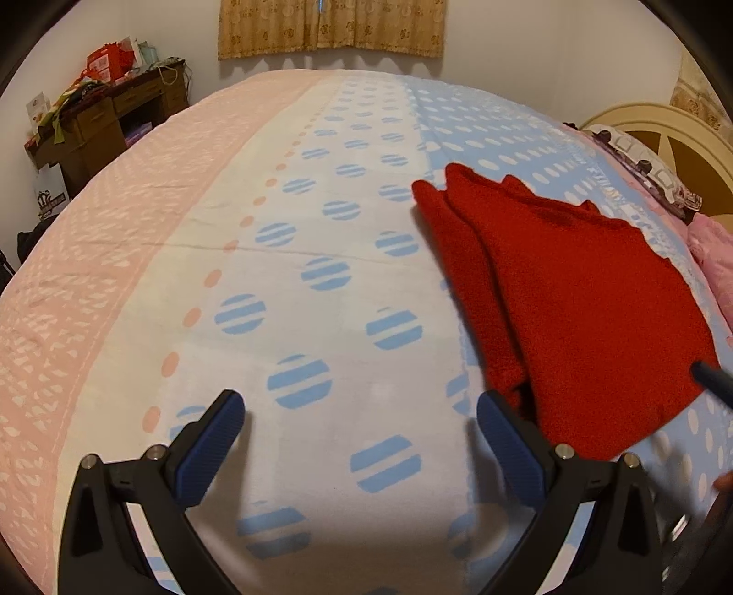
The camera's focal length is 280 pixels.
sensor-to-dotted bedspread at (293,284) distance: 165 millimeters.
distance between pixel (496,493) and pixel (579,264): 199 millimeters.
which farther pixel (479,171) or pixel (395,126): Pixel (395,126).
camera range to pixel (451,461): 109 millimeters.
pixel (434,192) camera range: 192 millimeters.
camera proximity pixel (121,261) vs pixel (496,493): Pixel (496,493).
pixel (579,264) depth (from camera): 184 millimeters.
